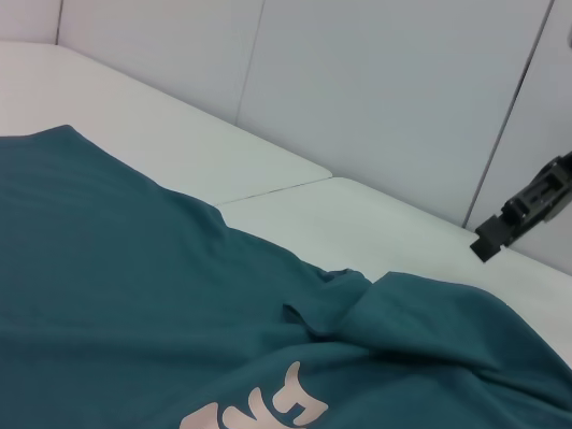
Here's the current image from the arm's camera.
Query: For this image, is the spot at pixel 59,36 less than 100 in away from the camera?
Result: Yes
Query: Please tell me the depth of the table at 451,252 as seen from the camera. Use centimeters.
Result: 74.5 cm
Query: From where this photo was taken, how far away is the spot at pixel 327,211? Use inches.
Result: 29.9 in
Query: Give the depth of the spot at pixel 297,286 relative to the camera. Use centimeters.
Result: 54.2 cm
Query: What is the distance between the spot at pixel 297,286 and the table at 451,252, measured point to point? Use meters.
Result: 0.271 m
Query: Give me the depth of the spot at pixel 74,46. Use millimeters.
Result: 1156 mm
